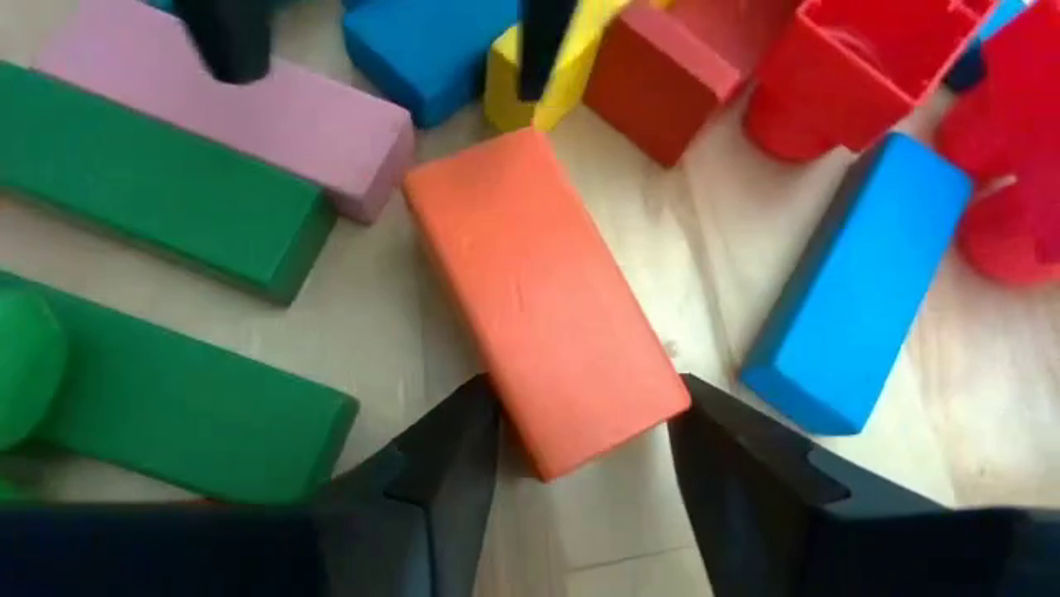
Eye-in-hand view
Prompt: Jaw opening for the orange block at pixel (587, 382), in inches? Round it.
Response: 1 in

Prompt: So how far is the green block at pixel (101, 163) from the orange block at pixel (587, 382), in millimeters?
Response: 105 mm

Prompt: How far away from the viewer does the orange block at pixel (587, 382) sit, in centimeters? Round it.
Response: 9 cm

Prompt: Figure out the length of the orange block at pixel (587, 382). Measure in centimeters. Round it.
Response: 6 cm

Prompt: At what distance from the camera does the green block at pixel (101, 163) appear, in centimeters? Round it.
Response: 11 cm

